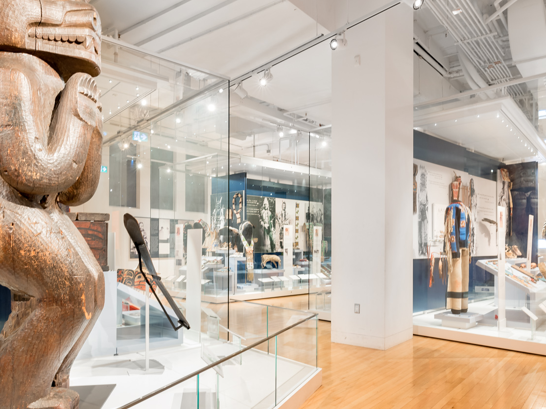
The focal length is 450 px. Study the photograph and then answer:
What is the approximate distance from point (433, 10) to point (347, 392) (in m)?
4.81

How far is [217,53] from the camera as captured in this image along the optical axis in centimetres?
562

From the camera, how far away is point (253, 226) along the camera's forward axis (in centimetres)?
919

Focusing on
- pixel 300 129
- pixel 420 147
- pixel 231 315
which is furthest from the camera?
pixel 300 129

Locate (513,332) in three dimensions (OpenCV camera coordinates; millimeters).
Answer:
(2983, 1601, 5497)

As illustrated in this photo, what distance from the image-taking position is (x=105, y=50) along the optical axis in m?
3.36

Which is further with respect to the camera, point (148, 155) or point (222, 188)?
point (222, 188)

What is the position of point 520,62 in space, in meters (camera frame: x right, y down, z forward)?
(3.82, -2.17, 7.17)

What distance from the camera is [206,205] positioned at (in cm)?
409

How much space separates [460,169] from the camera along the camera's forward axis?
643 centimetres

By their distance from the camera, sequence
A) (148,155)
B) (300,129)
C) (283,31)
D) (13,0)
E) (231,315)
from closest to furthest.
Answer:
(13,0) → (148,155) → (231,315) → (283,31) → (300,129)

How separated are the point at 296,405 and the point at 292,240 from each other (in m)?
6.43

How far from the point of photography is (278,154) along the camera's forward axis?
9.30 metres

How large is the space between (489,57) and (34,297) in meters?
7.84

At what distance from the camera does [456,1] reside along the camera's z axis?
5735 millimetres

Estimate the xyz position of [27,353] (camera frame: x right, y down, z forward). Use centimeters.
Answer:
(-114, 70, 200)

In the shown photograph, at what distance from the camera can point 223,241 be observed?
467 centimetres

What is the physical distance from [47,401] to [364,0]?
5532 millimetres

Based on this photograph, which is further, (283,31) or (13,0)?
(283,31)

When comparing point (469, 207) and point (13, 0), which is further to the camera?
point (469, 207)

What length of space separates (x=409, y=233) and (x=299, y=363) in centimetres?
298

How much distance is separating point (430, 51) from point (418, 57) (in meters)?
0.31

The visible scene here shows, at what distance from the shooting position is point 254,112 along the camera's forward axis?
8.32m
